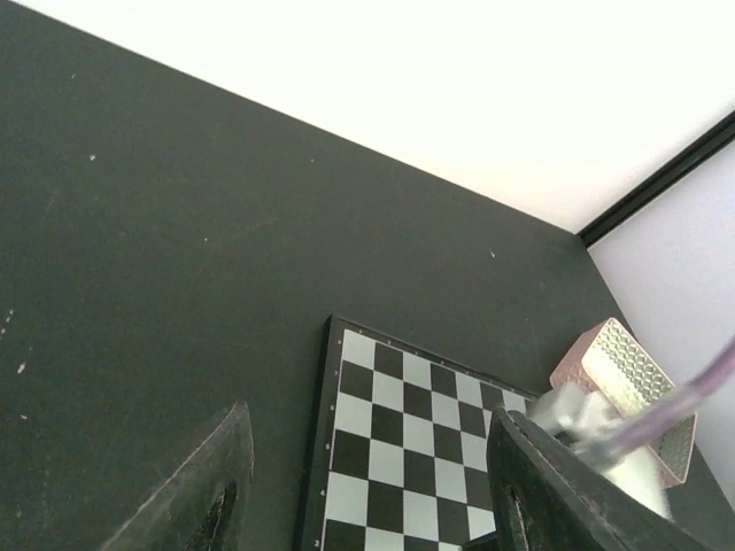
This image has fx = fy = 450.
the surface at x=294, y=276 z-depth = 17.3 inches
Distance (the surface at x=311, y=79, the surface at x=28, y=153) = 13.9 inches
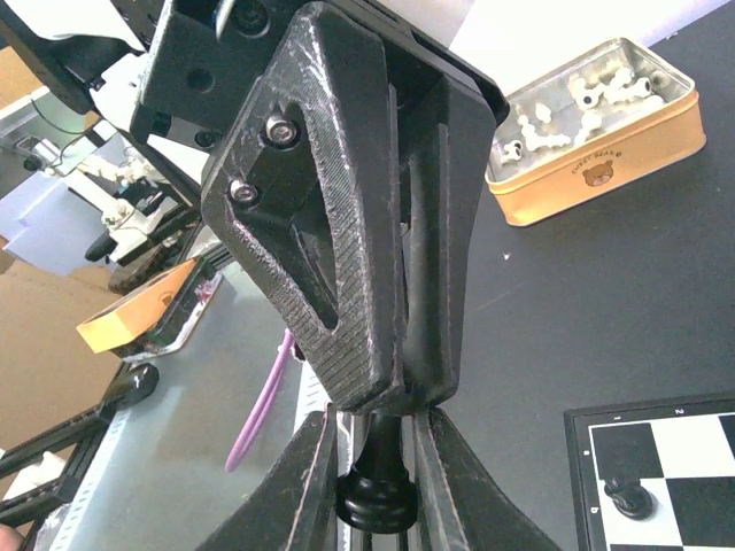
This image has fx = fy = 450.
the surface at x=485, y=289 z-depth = 16.7 inches
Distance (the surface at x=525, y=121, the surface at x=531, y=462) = 16.6 inches
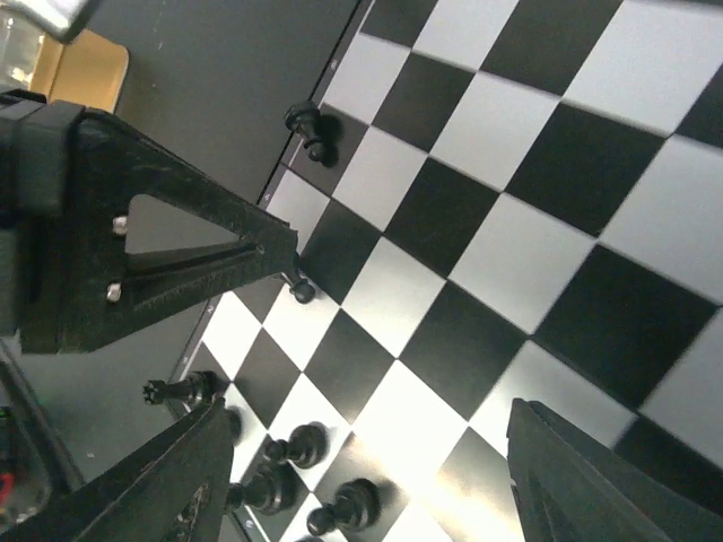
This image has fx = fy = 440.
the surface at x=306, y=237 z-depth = 7.3 inches
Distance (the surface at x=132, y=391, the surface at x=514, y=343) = 9.9 inches
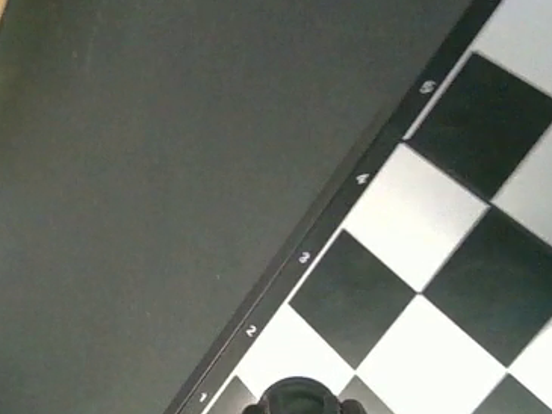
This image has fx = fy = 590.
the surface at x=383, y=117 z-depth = 7.2 inches
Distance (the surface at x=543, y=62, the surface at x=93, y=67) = 7.9 inches
